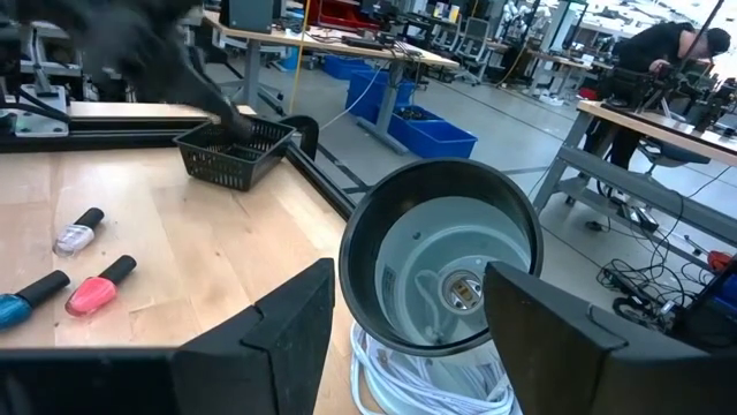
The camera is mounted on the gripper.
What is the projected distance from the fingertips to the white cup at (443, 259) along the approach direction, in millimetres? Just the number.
168
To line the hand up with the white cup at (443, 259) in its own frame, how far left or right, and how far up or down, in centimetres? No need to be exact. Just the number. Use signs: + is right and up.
5, -8
